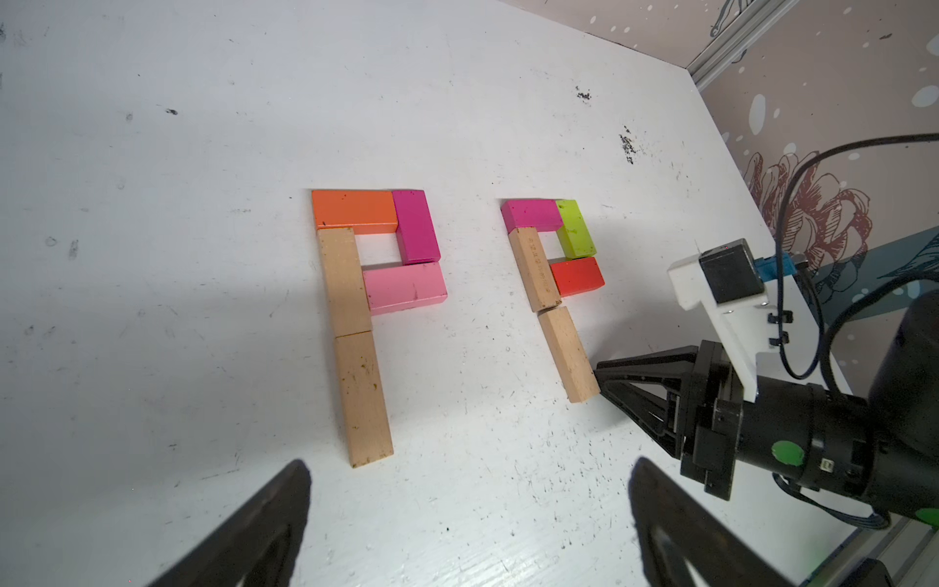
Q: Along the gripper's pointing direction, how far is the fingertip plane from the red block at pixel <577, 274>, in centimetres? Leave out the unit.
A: 23.0
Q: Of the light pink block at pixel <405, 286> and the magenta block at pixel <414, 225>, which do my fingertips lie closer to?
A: light pink block
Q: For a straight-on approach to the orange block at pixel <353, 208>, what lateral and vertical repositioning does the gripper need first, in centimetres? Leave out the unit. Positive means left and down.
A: (8.6, -2.5)
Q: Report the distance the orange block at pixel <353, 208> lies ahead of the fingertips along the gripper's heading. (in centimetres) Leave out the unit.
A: 18.7
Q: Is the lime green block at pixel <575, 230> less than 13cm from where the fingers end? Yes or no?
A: no
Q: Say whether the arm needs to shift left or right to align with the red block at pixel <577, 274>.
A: right
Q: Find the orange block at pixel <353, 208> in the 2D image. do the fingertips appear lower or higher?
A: lower
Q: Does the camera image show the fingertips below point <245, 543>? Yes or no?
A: no
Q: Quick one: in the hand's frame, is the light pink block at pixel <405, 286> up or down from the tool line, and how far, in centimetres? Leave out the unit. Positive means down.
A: 2.2
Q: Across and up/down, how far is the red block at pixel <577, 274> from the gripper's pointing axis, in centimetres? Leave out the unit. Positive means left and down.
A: (-10.8, 4.7)
